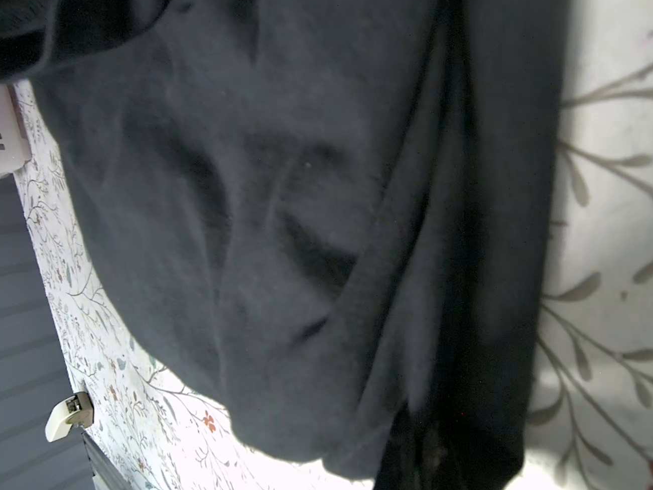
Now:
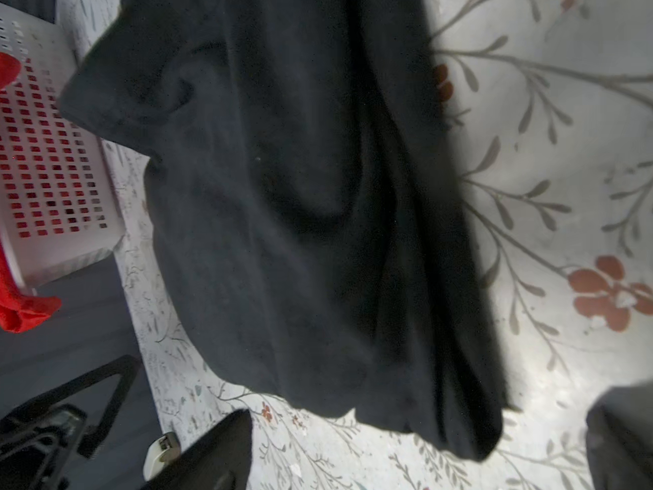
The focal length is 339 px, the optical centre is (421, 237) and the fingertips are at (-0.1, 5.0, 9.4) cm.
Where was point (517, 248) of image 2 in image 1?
[589, 403]
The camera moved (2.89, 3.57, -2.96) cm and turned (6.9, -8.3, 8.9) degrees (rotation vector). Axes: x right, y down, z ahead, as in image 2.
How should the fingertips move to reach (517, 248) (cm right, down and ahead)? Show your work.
Match in image 1: (589, 403)
Lens distortion: small
Without the rotation = (589, 403) rotated by (-6.9, 8.3, -8.9) degrees = (703, 439)
Disparity in y = 439 - 248 = 191 px
Pixels from centre = 439 - 237 = 202 px
Depth = (focal length * move down - pixels from centre * move ahead) / disparity = (339 * 3.57 - 202 * (-2.96)) / 191 = (1210.23 - (-597.92)) / 191 = 1808.15 / 191 = 9.5 cm
Right of the camera = (x - centre x) * depth / focal length = (517 - 421) * 9.5 / 339 = 2.7 cm
Down from the camera = (y - centre y) * depth / focal length = (248 - 237) * 9.5 / 339 = 0.3 cm
From the fingertips = (right, down, depth) - fingertips = (2.7, 0.3, 9.5) - (-0.1, 5.0, 9.4) = (2.8, -4.7, 0.1) cm
If I closed now, would that point be between the fingertips? no
